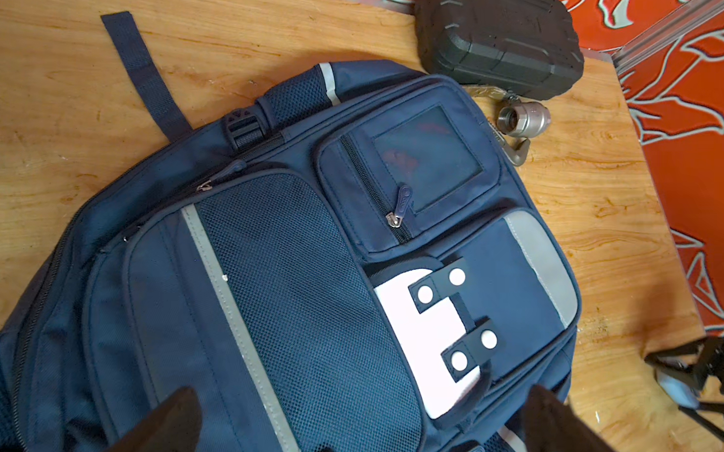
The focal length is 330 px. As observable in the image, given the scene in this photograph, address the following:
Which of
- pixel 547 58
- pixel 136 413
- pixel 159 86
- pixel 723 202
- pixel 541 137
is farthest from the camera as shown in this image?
pixel 723 202

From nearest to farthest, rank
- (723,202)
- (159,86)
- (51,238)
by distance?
(51,238) < (159,86) < (723,202)

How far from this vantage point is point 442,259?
30.8 centimetres

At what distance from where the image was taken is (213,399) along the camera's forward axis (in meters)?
0.21

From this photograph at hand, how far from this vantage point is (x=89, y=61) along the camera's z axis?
0.958 feet

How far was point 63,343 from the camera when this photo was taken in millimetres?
198

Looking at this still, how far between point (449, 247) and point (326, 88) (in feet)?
0.62

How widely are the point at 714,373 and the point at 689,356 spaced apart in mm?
48

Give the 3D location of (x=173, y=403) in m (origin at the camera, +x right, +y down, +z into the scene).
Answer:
(-0.050, 0.044, 0.089)

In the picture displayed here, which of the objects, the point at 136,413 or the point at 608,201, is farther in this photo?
the point at 608,201

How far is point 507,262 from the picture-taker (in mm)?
317

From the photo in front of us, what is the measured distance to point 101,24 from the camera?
0.30 meters

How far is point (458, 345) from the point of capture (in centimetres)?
29.7

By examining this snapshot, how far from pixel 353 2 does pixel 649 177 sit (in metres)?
0.58

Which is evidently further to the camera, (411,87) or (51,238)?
(411,87)

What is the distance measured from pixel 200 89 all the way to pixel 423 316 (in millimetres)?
297

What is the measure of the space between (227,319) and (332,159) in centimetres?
15.3

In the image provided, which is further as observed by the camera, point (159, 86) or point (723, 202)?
point (723, 202)

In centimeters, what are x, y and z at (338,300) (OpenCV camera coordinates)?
(-1.8, 5.4, 26.2)

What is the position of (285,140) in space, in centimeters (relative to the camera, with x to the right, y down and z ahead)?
(-6.9, -7.3, 29.7)

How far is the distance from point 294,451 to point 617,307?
0.49 m

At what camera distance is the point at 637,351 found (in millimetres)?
476

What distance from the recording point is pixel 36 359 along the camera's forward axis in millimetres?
187
